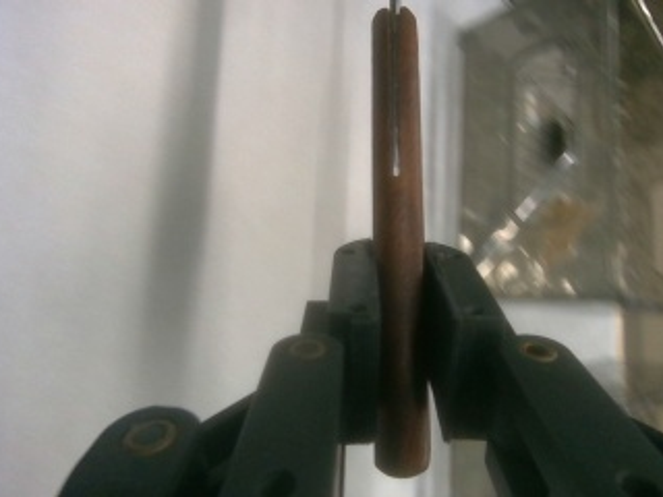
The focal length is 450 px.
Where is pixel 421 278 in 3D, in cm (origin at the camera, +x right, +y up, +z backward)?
(1.7, -0.6, -8.6)

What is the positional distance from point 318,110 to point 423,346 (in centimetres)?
11.6

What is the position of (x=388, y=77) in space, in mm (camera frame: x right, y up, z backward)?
(11, 32, -84)

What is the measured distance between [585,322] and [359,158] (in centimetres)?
26.0

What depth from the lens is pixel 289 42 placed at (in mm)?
166

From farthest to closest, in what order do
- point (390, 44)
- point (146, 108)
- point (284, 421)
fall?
point (146, 108)
point (390, 44)
point (284, 421)

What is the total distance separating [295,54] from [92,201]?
0.090 m

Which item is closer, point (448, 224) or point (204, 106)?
point (204, 106)

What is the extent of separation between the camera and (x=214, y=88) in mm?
145

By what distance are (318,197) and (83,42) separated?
0.279 ft

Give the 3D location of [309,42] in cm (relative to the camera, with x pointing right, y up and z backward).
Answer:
(-0.8, 7.9, -17.2)

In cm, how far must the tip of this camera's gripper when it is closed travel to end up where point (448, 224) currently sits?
12.3

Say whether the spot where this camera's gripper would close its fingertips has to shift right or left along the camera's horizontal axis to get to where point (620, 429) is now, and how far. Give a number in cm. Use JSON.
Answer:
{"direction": "right", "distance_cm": 1.8}

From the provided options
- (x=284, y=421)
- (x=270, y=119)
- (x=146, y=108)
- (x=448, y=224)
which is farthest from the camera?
(x=448, y=224)

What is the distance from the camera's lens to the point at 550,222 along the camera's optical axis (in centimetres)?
18.9

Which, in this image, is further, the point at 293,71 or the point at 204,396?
the point at 293,71

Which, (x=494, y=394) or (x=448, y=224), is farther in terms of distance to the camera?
(x=448, y=224)

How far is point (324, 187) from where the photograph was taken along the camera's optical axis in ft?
0.567

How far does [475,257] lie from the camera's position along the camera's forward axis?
21.6 cm

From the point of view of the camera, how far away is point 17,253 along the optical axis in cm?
11.0

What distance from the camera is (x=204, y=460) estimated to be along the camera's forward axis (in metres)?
0.056

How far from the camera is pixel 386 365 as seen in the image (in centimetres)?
8.3

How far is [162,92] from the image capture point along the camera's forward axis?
134 millimetres

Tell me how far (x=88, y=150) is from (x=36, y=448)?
0.074 metres

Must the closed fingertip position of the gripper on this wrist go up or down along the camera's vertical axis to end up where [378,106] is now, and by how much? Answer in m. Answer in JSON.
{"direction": "up", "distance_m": 0.034}

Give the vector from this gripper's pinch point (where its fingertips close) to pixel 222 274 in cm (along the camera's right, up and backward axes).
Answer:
(-4.9, -0.1, -3.2)
